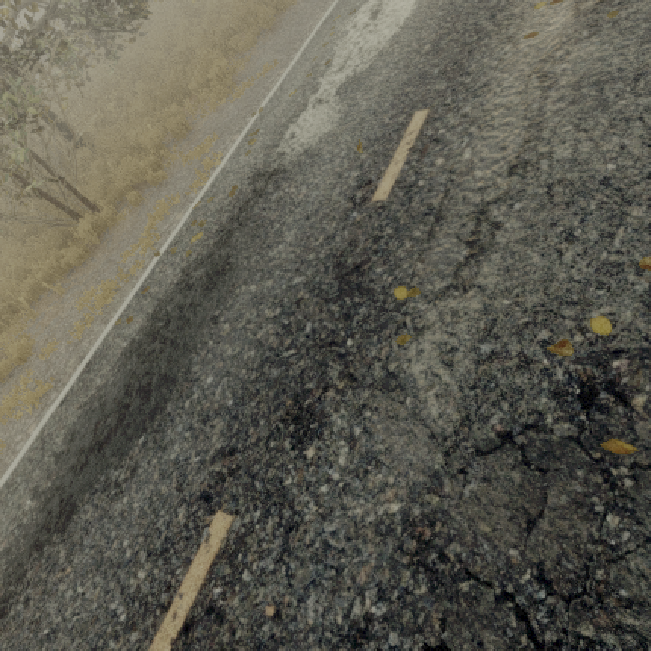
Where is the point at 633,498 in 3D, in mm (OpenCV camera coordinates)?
(1636, 928, 2881)

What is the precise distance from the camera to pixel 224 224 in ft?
21.8

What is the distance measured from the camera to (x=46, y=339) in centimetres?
766

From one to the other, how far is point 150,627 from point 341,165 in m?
5.15

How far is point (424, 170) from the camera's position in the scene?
5244 mm

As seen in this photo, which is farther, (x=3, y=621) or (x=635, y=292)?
(x=3, y=621)

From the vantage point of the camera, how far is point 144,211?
887 centimetres

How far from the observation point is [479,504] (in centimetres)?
315

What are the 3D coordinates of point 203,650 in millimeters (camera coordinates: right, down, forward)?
(-845, 2205, 3293)

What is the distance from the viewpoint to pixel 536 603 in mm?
2770

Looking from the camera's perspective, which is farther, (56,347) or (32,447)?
(56,347)

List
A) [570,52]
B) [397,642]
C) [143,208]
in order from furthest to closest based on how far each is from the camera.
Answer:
[143,208] > [570,52] > [397,642]

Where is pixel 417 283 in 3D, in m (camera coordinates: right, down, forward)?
(0.78, -0.38, 4.38)

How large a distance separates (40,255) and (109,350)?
15.5 ft

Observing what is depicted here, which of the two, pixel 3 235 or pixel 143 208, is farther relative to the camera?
pixel 3 235

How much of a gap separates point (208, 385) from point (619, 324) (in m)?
3.45

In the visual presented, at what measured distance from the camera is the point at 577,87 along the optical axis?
16.3 ft

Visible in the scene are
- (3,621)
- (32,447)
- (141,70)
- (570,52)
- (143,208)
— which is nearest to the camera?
(3,621)

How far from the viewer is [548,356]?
139 inches

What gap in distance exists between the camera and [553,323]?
365 centimetres

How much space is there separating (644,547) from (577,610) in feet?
1.55

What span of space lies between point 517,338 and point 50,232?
10137 millimetres

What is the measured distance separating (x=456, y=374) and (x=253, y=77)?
8.92 m
